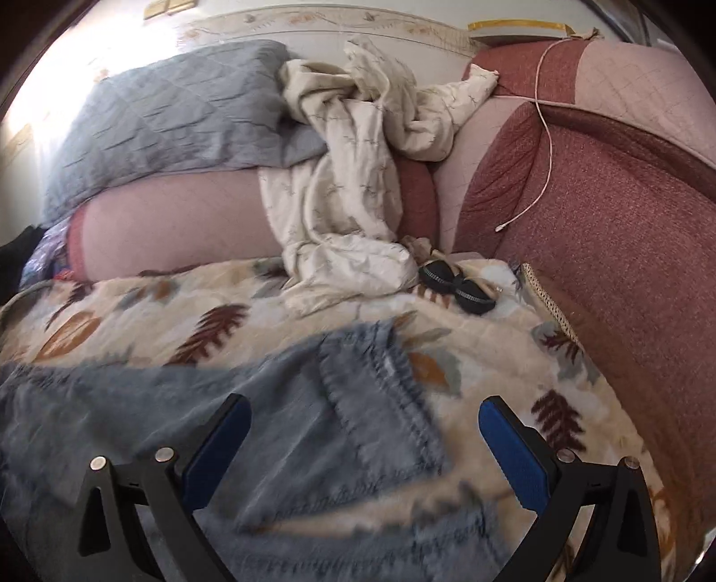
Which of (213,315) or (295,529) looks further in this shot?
(213,315)

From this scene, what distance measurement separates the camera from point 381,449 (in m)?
0.197

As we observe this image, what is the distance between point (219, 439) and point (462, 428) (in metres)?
0.207

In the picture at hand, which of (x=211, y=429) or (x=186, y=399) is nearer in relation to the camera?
(x=211, y=429)

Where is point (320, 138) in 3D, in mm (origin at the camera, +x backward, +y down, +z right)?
(-370, -282, -66)

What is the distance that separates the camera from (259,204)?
15.46 inches

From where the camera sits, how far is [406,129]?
1.365ft

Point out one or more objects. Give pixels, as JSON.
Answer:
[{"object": "red cushion", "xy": [604, 246]}]

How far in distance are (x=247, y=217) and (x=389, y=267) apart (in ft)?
0.797

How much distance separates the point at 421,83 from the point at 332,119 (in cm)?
39.0

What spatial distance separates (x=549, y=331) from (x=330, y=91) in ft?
1.630

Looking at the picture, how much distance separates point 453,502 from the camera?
0.554 ft

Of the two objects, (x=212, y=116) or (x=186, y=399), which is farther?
(x=212, y=116)

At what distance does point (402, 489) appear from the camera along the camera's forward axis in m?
0.179

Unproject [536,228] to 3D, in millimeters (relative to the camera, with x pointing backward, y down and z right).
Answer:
(-436, -169, 336)

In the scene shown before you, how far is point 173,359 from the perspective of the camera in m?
0.257

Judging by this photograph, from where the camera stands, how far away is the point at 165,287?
0.354m

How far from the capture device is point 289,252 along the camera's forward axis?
378 millimetres
